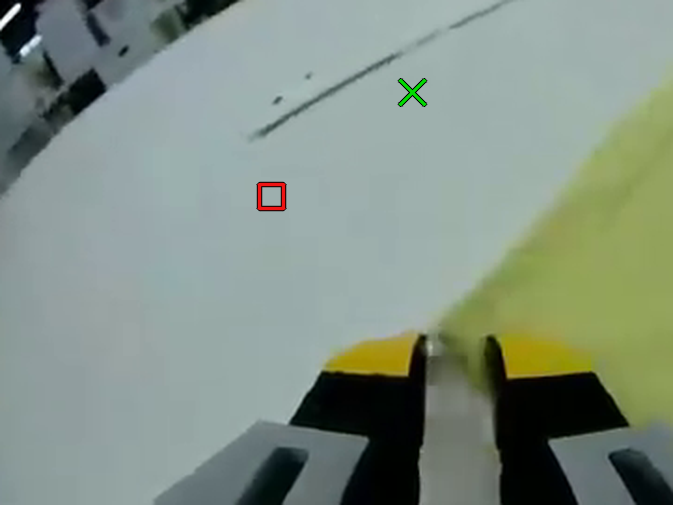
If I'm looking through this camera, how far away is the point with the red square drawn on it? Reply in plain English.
I'd say 0.227 meters.
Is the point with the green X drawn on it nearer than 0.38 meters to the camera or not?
Yep.
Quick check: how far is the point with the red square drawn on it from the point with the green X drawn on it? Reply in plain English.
approx 0.109 meters
